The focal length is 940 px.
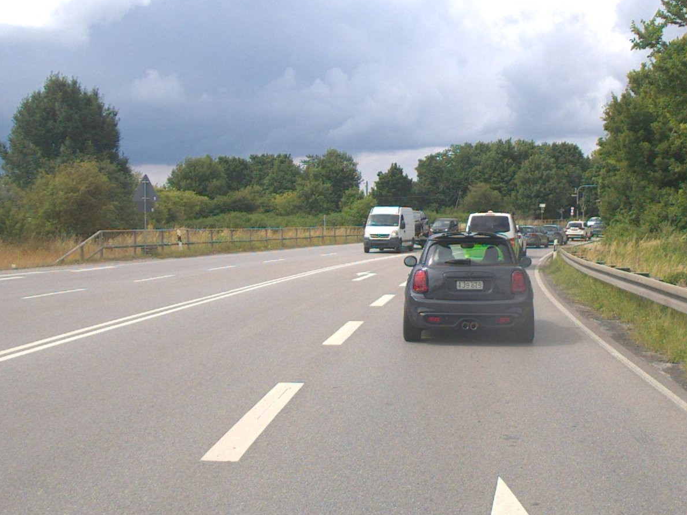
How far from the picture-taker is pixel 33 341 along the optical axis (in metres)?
12.5

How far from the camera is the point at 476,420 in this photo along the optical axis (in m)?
7.46

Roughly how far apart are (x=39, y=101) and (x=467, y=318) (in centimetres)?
7070

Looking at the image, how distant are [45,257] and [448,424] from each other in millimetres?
31898

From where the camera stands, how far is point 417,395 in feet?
27.6

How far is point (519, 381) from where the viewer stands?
9.13 metres

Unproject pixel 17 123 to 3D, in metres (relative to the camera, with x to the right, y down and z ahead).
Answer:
(-25.90, -10.20, 76.94)

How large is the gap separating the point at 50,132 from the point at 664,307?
69.1 meters

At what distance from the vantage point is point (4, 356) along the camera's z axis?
36.6ft

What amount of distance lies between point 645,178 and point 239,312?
107ft

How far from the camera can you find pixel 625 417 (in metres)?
7.45

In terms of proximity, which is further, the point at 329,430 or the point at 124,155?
the point at 124,155

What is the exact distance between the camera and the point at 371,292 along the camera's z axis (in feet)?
71.2

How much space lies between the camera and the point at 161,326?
1437 cm

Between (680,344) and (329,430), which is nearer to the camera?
(329,430)

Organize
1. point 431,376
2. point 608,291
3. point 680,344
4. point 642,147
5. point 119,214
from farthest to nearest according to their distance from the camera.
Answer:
point 119,214, point 642,147, point 608,291, point 680,344, point 431,376

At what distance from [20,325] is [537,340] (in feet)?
25.6

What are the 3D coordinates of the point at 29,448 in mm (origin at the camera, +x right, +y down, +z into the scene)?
(-2090, 1212, 6535)

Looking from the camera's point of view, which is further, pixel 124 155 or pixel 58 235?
pixel 124 155

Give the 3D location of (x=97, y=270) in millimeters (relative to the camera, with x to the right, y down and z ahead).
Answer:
(-7995, 391, 31402)

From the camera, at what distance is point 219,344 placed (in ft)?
40.0

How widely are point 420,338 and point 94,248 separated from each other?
32.3 metres

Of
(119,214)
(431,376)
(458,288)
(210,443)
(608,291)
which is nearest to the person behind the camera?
(210,443)
